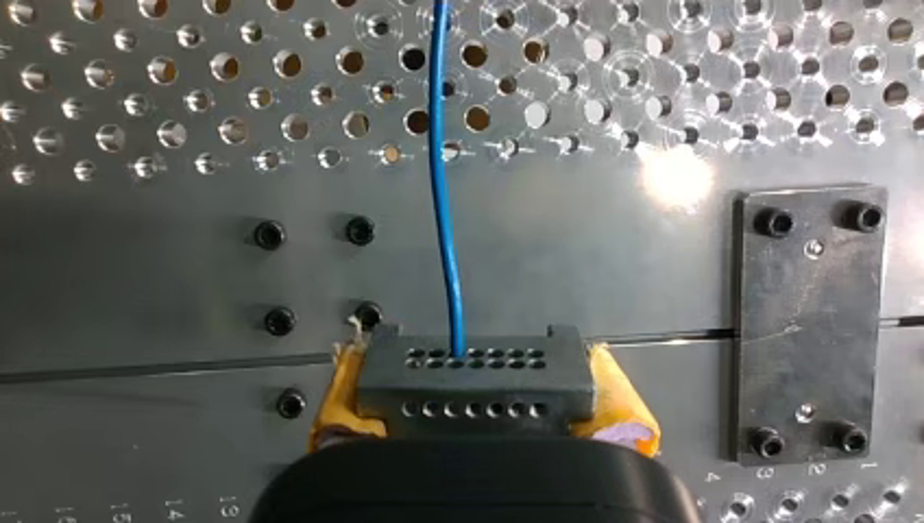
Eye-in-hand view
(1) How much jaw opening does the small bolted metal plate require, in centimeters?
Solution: 5.0 cm
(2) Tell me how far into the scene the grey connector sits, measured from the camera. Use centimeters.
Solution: 11.3 cm
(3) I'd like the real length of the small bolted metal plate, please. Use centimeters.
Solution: 9.9 cm
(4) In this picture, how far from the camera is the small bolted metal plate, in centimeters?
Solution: 23.1 cm
